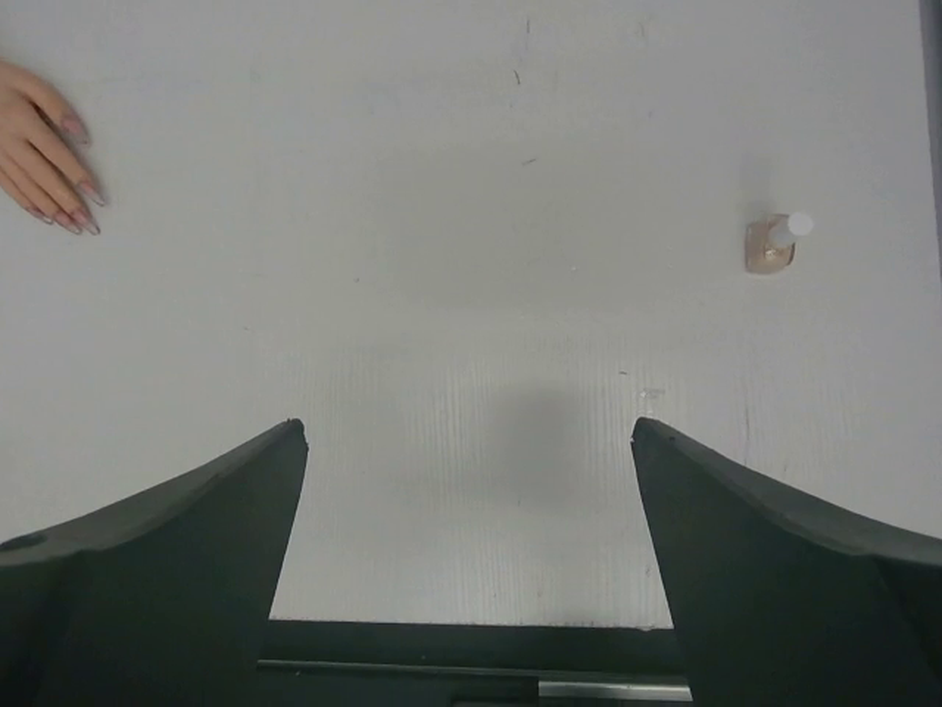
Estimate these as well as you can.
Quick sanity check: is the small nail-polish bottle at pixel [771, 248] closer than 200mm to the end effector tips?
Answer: No.
